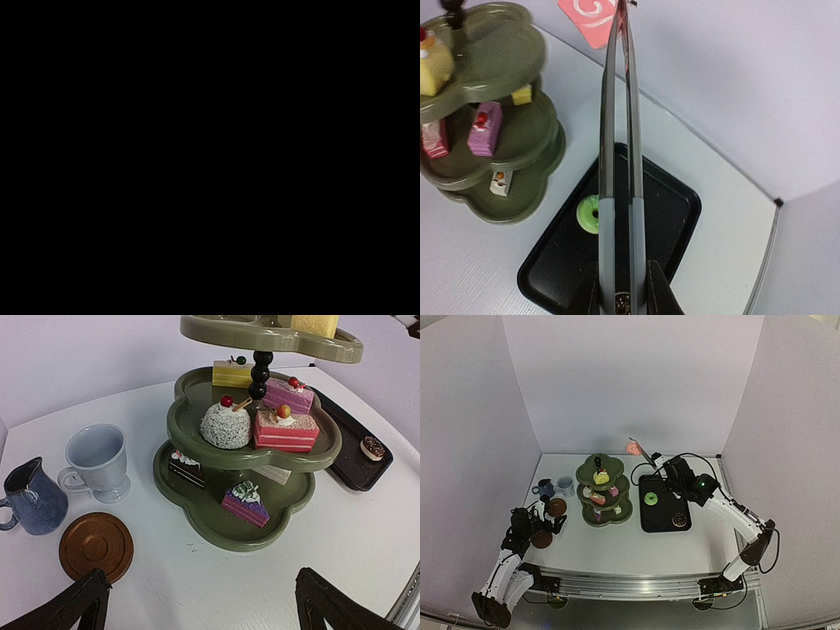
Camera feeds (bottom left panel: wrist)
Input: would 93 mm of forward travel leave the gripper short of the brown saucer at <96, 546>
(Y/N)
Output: Y
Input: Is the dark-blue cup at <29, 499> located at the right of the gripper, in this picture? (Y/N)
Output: N
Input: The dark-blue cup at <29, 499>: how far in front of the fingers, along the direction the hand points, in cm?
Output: 13.3
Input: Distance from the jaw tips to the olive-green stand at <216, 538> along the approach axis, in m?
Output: 0.160
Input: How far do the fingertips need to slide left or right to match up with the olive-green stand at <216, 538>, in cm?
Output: 1.7 to the right
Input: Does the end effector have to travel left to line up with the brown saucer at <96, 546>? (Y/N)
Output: Y
